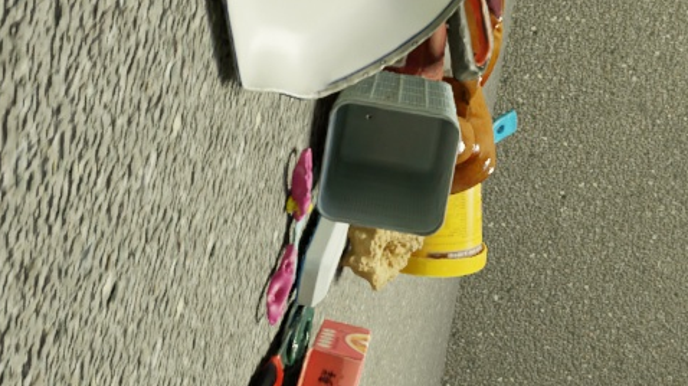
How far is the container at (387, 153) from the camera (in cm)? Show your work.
Opposite edges: (400, 74), (375, 228)
True span across the view ≈ 11.2 cm
Span in the image = sqrt((400 - 375)^2 + (228 - 74)^2) = 156 px
Focal length ≈ 1320 px
Distance = focal length * true span / span in the image = 1320 * 11.2 / 156 = 94.8 cm
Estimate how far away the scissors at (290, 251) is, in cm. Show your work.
Opposite edges: (310, 147), (272, 325)
True span across the view ≈ 12.1 cm
Span in the image = sqrt((310 - 272)^2 + (325 - 147)^2) = 182 px
Distance = focal length * true span / span in the image = 1320 * 12.1 / 182 = 87.8 cm
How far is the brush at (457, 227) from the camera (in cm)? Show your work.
Opposite edges: (345, 260), (518, 126)
True span across the view ≈ 20.2 cm
Span in the image = sqrt((518 - 345)^2 + (260 - 126)^2) = 219 px
Distance = focal length * true span / span in the image = 1320 * 20.2 / 219 = 121.8 cm
